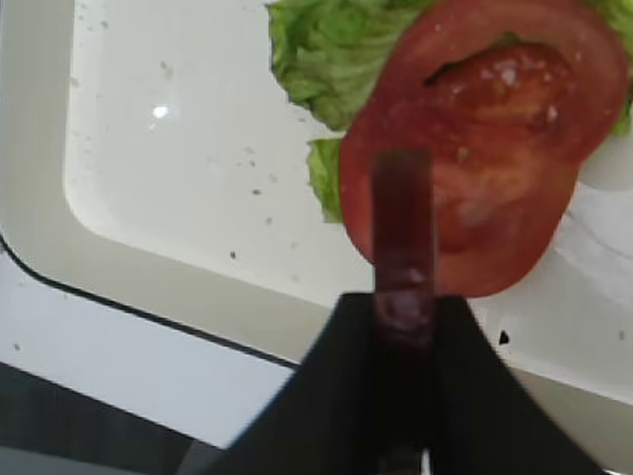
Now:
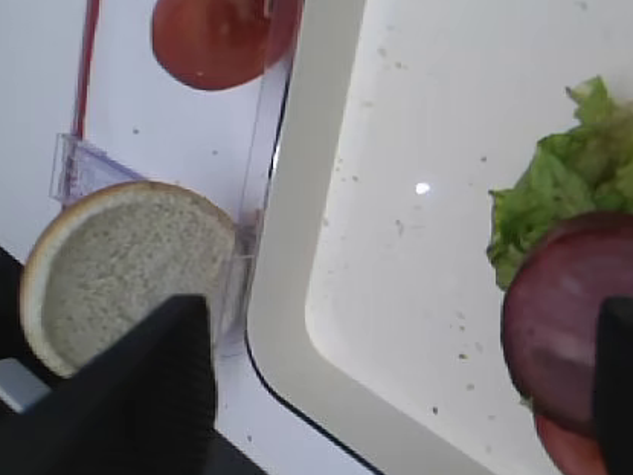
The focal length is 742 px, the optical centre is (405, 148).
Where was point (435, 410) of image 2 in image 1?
[234, 255]
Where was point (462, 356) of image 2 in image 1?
[256, 192]
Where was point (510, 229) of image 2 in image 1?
[296, 31]
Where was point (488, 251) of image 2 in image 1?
[273, 69]
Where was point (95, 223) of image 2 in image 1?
out of view
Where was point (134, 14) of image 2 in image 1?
out of view
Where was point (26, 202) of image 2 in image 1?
out of view
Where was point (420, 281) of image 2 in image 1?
[200, 125]
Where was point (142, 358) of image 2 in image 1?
on the gripper
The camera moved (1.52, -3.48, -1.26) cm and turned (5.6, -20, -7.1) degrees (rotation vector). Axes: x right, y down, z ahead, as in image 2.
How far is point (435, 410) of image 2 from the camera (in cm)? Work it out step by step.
Match in image 1: (234, 255)
Lens distortion: small
With the camera's turn undone = (234, 255) rotated by (-5.6, 20, 7.1) degrees = (479, 322)
Parallax in y = 322 - 410 = -88 px
Pixels from centre = 322 - 148 = 174 px
Depth = (focal length · move down - pixels from centre · move ahead) / parallax = (742 · (-3.48) - 174 · (-1.26)) / (-88) = (-2582.16 - (-219.24)) / (-88) = -2362.92 / (-88) = 26.9 cm
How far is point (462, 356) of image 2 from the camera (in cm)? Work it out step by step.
Match in image 1: (256, 192)
Lens distortion: small
With the camera's turn undone = (256, 192) rotated by (-5.6, 20, 7.1) degrees = (508, 263)
Parallax in y = 263 - 356 = -93 px
Pixels from centre = 263 - 148 = 115 px
Depth = (focal length · move down - pixels from centre · move ahead) / parallax = (742 · (-3.48) - 115 · (-1.26)) / (-93) = (-2582.16 - (-144.9)) / (-93) = -2437.26 / (-93) = 26.2 cm
